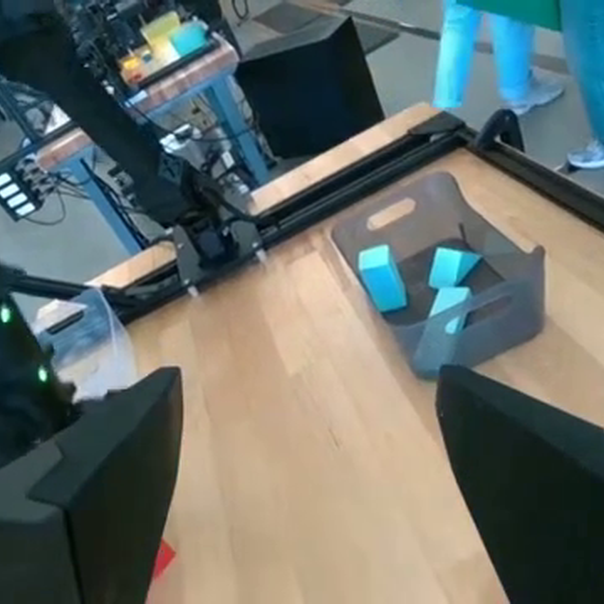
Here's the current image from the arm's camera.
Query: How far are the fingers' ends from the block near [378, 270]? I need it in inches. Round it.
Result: 17 inches
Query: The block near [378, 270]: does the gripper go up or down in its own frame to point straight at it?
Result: down
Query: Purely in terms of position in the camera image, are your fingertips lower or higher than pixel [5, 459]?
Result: higher
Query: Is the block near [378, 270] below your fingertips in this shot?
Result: no
